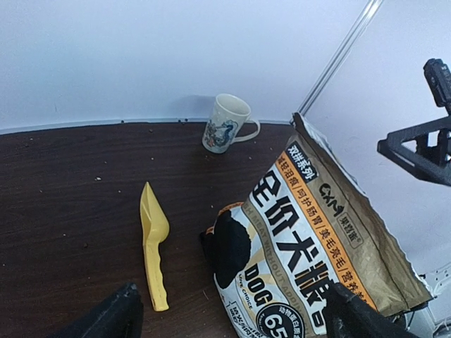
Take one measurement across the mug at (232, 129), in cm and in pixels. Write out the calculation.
Actual size: about 14.5 cm
Endpoints: (225, 151), (242, 100)
Size in pixels = sqrt((242 - 225)^2 + (151 - 100)^2) = 54 px
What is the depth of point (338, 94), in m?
0.806
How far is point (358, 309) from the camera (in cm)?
6.6
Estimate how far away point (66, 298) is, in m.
0.273
